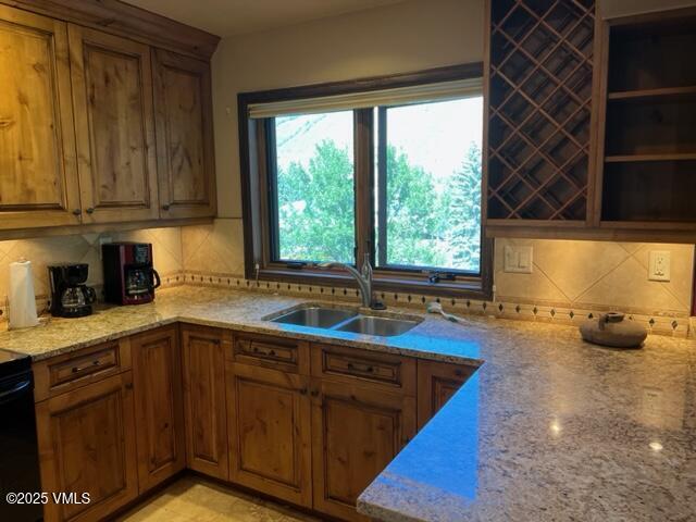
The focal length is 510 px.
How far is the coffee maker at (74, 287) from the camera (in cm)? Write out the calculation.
Edge pixels: (72, 263), (72, 317)
Actual size ≈ 27.0 cm
Apparent size = 317 - 263 = 54 px
Distance from the camera = focal length · actual size / apparent size = 510 · 27.0 / 54 = 255.0 cm
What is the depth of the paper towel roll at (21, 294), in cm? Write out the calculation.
Edge pixels: (17, 261), (24, 327)
Actual size ≈ 30.6 cm
Apparent size = √((24 - 17)² + (327 - 261)²) = 66 px
Distance from the camera = focal length · actual size / apparent size = 510 · 30.6 / 66 = 236.5 cm
